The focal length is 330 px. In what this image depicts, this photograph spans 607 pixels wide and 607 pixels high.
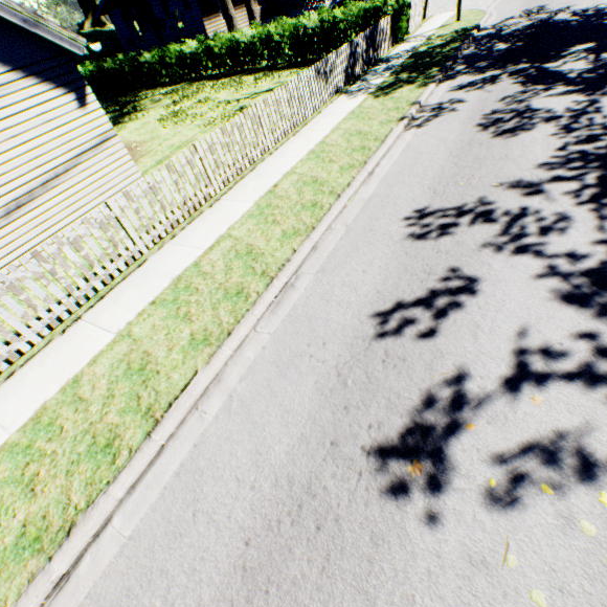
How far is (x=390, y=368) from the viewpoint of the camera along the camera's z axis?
4003 mm

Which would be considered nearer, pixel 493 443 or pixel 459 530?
pixel 459 530

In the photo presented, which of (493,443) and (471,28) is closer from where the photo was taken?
(493,443)

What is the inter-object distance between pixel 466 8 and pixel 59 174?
2284cm

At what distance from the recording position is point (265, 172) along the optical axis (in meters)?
8.73

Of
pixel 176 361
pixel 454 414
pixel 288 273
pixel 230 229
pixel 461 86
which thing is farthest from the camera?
pixel 461 86

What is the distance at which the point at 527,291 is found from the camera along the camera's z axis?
4299mm

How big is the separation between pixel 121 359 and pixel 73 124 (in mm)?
6644

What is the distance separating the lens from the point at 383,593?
2644mm

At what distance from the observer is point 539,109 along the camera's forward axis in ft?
25.8

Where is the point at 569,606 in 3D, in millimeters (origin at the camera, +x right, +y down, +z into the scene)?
(1901, 2159, 2347)

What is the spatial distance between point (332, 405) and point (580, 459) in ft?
7.68

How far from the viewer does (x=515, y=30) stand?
13280 mm

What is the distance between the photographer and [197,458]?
3.82m

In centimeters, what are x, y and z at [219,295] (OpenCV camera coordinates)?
(-138, -13, 559)

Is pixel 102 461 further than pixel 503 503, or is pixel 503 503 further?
pixel 102 461

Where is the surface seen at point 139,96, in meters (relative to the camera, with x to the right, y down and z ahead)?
(-10.64, -13.48, 22.06)

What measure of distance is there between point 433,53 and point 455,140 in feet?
27.5

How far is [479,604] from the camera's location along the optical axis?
2468mm

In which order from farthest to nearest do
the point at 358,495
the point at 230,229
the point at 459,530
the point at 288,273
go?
1. the point at 230,229
2. the point at 288,273
3. the point at 358,495
4. the point at 459,530

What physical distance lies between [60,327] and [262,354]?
3938mm

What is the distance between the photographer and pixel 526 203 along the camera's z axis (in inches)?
218

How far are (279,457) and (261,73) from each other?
69.1ft
